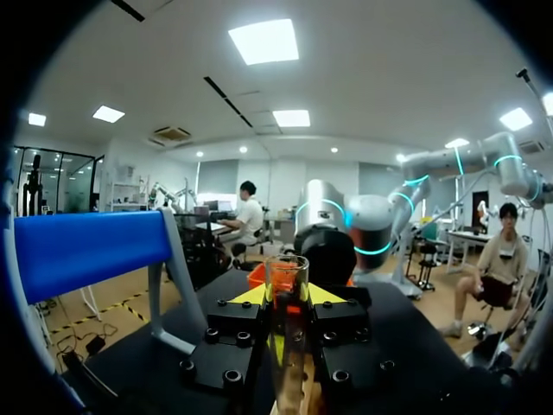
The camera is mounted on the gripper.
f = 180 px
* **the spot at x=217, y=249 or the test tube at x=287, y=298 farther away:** The spot at x=217, y=249
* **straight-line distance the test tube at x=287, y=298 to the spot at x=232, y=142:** 15 feet
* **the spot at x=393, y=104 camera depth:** 7 feet
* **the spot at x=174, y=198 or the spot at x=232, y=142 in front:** The spot at x=174, y=198
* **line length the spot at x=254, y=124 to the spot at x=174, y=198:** 7 feet
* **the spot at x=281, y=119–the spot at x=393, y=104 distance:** 6 feet
